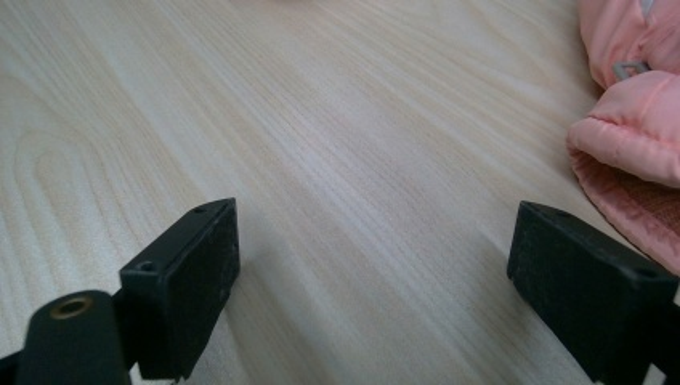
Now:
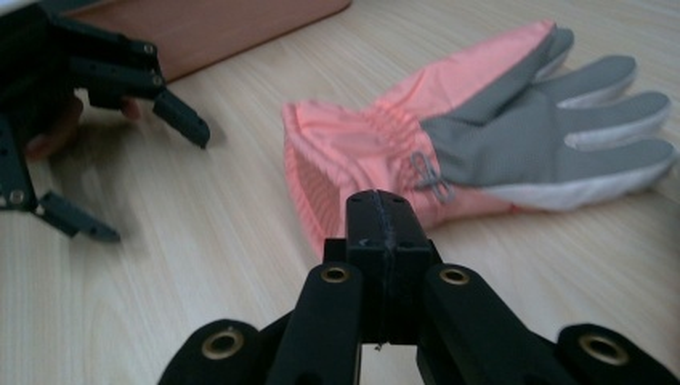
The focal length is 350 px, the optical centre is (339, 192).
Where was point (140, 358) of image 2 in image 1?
[29, 67]
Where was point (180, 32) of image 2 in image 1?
out of view
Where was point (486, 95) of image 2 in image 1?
out of view
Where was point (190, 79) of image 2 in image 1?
out of view
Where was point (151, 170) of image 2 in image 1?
out of view
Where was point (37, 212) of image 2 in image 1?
out of view
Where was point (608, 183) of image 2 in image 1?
out of view
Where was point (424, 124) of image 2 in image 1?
out of view
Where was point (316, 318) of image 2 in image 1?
on the gripper
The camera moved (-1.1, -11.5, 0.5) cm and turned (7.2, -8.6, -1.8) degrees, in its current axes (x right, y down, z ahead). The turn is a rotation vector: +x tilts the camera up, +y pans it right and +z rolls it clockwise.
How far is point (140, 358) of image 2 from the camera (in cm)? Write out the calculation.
In image 1: (29, 67)
Lens distortion: small
Corrected for the turn = (29, 67) rotated by (-7.2, 8.6, 1.8) degrees = (123, 118)
Shift in y = 118 − 358 = -240 px
Pixels from centre = 118 − 192 = -74 px
Depth = (focal length × move down − pixels from centre × move ahead) ÷ shift = (350 × (-11.5) − (-74) × 0.5) ÷ (-240) = (-4025 − (-37)) ÷ (-240) = -3988 ÷ (-240) = 16.6 cm
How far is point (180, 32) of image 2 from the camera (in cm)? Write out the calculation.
In image 1: out of view, so can't triangulate
Depth by eye ≈ 26.7 cm
